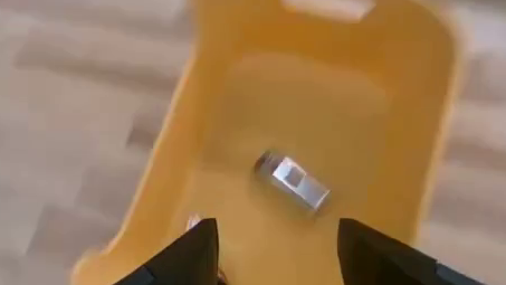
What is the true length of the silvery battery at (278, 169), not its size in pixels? 5.1 cm
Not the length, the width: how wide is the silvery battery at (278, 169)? 2.0 cm
